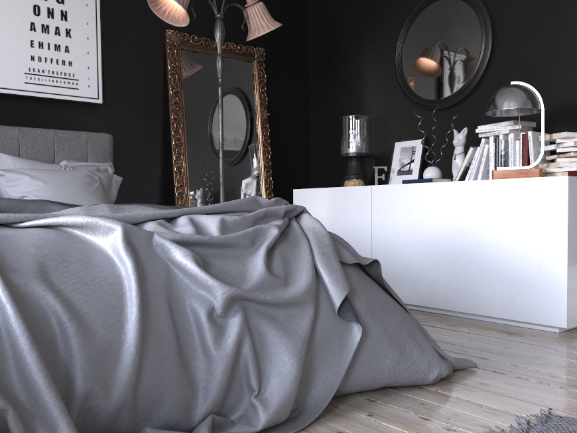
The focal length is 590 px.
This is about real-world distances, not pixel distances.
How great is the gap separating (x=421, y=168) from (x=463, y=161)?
617 millimetres

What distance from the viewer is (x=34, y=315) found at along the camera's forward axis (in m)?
1.61

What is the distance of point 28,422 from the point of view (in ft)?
4.70

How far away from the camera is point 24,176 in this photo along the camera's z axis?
363cm

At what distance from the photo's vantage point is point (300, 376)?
6.39 ft

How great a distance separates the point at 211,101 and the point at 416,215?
212 centimetres

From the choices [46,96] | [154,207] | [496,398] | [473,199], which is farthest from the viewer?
[46,96]

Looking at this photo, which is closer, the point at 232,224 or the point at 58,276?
the point at 58,276

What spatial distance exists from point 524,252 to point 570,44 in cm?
148

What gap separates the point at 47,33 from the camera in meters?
4.28

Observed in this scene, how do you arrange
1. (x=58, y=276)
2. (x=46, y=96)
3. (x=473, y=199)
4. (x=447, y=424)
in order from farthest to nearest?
(x=46, y=96)
(x=473, y=199)
(x=447, y=424)
(x=58, y=276)

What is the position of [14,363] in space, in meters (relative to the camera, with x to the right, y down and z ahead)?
(-0.69, 0.37, 1.48)

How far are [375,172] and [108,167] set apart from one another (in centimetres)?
210

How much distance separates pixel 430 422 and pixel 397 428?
13 cm

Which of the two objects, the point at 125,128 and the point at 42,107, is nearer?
the point at 42,107

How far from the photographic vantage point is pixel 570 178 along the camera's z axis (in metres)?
3.19

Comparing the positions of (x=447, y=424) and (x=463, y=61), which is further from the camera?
(x=463, y=61)

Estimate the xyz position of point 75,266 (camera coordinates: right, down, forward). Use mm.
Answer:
(-640, 152, 1783)

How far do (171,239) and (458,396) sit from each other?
4.02 feet

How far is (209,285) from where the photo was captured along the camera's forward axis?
190cm

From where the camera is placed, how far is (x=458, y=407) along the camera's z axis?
6.83ft

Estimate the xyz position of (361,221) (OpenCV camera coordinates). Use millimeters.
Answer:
(552, 35, 4414)

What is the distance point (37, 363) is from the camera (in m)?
1.47
